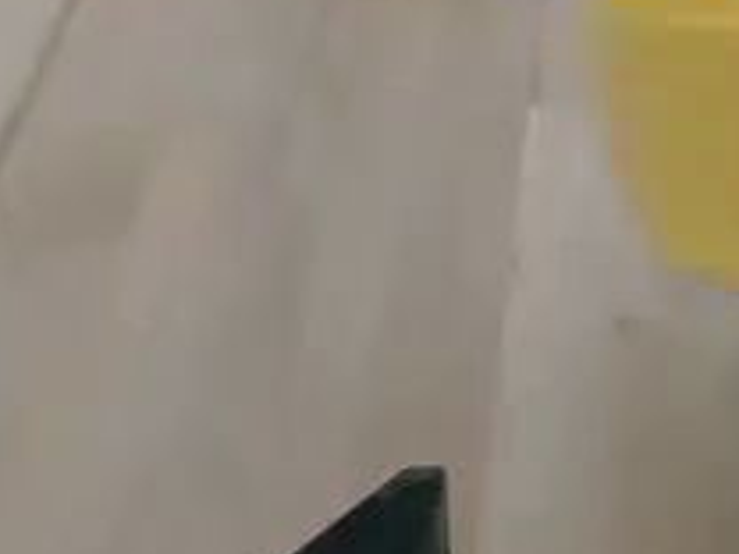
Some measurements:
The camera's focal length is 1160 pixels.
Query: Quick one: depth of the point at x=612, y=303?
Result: 459 millimetres
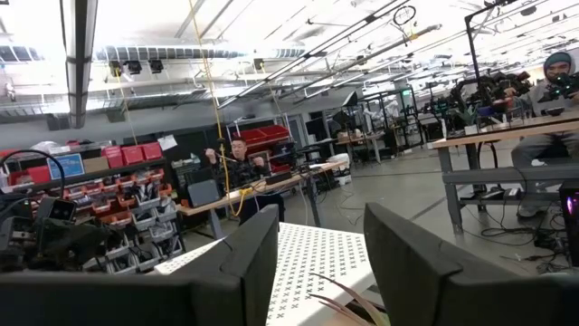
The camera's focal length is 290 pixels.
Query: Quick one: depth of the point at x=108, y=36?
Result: 3411 millimetres
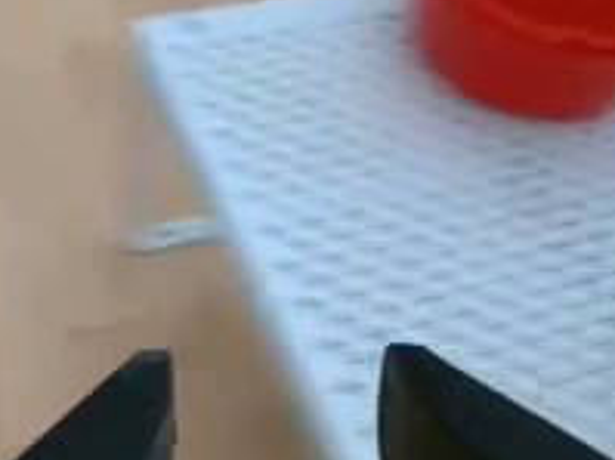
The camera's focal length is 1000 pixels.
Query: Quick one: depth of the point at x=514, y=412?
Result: 92 millimetres
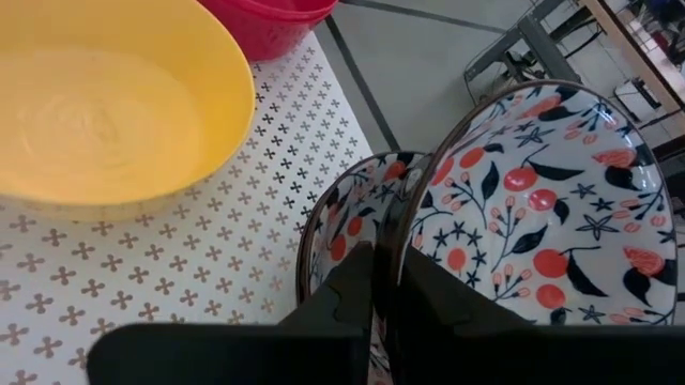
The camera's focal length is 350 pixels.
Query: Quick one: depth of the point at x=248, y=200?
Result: 185 millimetres
